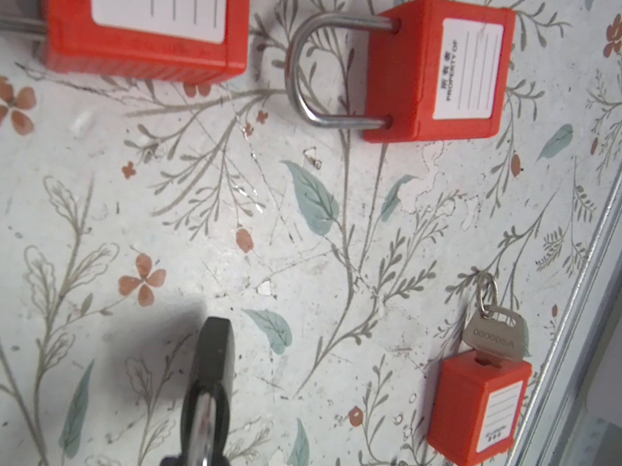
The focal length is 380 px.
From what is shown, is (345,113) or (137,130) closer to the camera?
(137,130)

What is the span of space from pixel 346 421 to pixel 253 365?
0.203 ft

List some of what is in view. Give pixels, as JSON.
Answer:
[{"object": "small black padlock", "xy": [215, 358]}]

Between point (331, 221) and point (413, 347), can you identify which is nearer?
point (331, 221)

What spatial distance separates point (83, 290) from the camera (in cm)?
9.2

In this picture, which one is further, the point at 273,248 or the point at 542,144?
the point at 542,144

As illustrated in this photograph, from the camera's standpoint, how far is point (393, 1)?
0.149m

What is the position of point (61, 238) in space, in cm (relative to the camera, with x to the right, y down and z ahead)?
(-6.5, 0.1, 8.7)

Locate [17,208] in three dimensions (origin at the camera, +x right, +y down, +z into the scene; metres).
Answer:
(-0.072, -0.006, 0.079)

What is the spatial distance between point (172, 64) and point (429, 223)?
5.22 inches

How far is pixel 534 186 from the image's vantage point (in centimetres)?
23.3

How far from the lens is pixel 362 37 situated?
143 millimetres

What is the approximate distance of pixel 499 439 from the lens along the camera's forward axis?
0.219 m

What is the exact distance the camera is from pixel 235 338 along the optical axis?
0.387 feet

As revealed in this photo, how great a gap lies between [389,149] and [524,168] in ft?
0.306

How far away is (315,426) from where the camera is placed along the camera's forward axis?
163 mm

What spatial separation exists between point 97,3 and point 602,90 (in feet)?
0.855

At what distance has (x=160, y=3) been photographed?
0.256 ft
